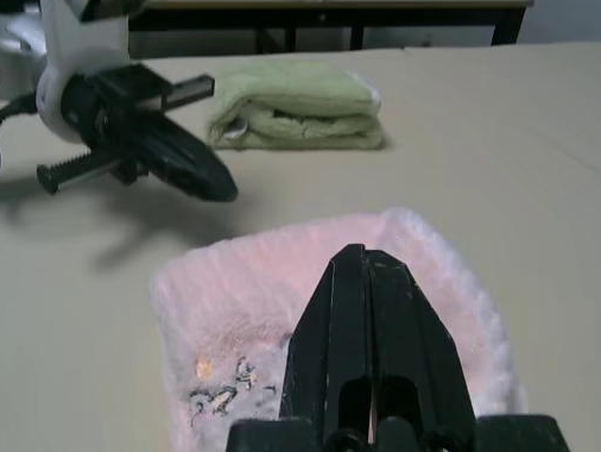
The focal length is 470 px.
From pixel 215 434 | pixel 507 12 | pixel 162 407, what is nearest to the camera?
pixel 215 434

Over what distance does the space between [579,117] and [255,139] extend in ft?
1.332

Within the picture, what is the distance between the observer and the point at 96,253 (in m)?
0.309

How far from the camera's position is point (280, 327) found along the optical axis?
19.3 centimetres

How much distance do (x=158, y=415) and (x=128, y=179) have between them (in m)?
0.165

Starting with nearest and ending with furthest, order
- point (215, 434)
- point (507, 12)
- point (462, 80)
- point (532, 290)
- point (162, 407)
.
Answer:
1. point (215, 434)
2. point (162, 407)
3. point (532, 290)
4. point (462, 80)
5. point (507, 12)

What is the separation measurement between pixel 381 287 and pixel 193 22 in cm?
106.2

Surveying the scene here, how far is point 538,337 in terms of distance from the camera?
0.265 metres

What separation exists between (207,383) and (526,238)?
10.48 inches

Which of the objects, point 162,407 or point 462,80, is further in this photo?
point 462,80

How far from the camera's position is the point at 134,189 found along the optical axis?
14.76 inches

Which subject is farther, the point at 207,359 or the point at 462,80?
the point at 462,80

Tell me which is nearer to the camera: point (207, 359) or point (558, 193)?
point (207, 359)

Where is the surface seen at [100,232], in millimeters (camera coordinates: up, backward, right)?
(-4, -328, -138)

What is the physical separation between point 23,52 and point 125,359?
0.215 metres

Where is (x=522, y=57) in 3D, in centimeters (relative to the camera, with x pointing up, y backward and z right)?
(28.7, -78.4, 37.8)

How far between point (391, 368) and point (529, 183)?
392 mm

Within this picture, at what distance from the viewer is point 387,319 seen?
9.2 centimetres

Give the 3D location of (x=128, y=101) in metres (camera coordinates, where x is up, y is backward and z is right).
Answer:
(0.074, -0.281, -0.102)

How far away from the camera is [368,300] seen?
0.100 meters

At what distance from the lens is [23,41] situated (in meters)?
0.311

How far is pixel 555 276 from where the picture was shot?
31.1cm

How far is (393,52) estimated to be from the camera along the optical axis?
749 millimetres
